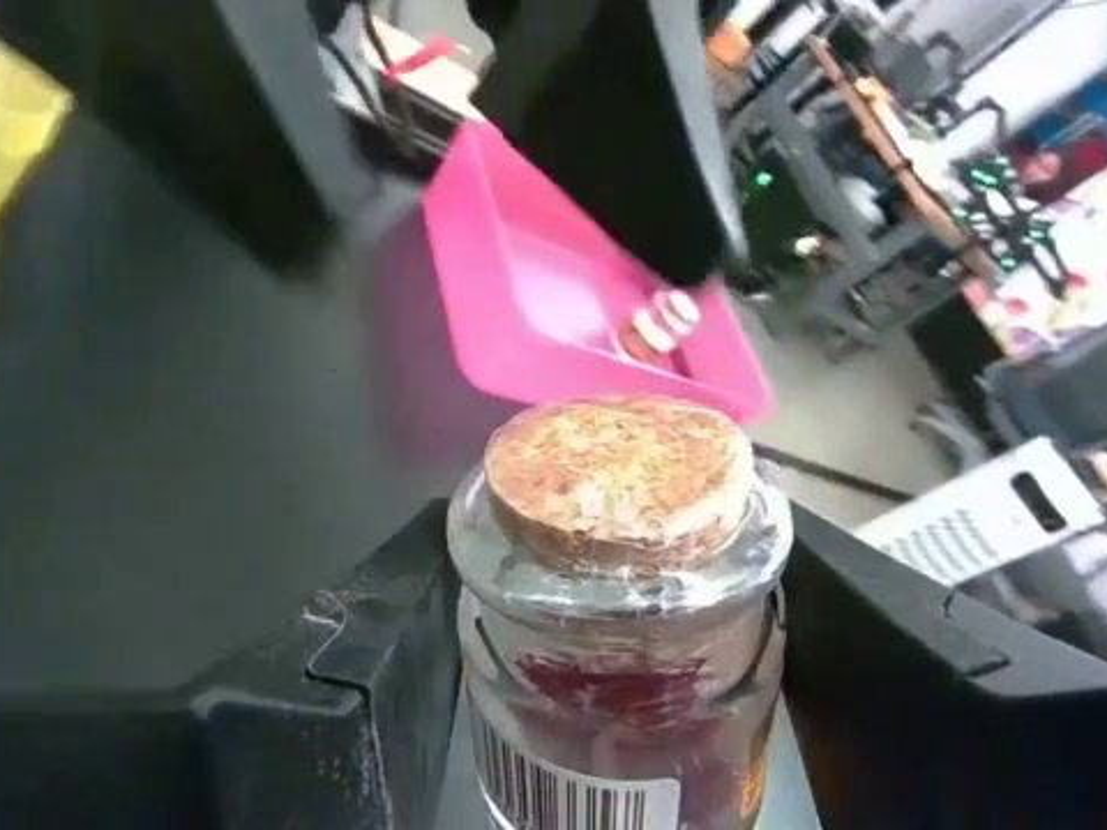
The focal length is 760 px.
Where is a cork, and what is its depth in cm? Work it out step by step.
Location: (616, 471)
Edge pixels: (487, 486), (750, 486)
Span in the image = 750 - 487 = 263 px
Actual span ~ 2.9 cm
Depth = focal length * actual span / span in the image = 760 * 2.9 / 263 = 8.4 cm
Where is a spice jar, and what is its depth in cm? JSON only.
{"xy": [616, 529], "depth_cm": 7.5}
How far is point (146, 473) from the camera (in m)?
0.291
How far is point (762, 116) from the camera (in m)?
3.628
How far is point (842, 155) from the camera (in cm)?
354.3
